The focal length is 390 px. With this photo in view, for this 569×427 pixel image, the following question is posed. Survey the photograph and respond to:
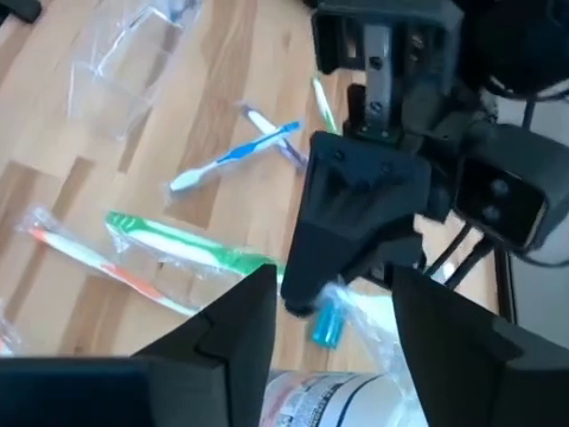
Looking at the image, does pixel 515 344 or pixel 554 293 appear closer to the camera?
pixel 515 344

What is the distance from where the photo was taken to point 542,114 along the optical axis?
3.237m

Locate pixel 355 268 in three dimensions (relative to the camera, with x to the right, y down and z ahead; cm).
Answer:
(3.3, 2.5, 17.7)

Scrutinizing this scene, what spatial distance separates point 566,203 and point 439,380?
5.41 inches

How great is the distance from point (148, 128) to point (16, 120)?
111mm

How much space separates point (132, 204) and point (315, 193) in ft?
0.809

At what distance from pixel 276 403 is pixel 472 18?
10.57 inches

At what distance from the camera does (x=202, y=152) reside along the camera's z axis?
0.422m

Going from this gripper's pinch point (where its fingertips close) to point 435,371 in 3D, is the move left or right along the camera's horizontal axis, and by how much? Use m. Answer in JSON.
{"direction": "right", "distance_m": 0.017}

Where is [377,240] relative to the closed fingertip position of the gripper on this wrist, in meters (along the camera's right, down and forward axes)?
(0.030, -0.006, 0.075)

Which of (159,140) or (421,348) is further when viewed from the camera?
(159,140)

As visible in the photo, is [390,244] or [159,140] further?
[159,140]

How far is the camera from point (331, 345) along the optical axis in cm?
41.3

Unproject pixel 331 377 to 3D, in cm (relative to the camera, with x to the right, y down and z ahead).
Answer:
(3.2, 11.1, 25.8)

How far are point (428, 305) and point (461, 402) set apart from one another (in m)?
0.019

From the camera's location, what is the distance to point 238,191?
0.430 meters

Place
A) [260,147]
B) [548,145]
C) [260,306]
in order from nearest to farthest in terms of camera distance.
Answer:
[260,306], [548,145], [260,147]

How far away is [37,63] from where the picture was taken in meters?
0.364

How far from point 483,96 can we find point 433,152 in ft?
0.203

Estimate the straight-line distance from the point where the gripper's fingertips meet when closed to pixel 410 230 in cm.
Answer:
10.0

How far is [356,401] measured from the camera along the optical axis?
21.0 centimetres

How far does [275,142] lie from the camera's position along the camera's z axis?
469mm

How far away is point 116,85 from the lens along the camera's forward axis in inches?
15.61

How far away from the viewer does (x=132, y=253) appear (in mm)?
354

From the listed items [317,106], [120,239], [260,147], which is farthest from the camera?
[317,106]

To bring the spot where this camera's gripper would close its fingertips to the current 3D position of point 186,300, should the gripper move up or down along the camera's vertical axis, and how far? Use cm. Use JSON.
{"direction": "down", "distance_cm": 6.3}

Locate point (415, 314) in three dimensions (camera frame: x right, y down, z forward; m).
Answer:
(0.030, 0.023, 0.087)
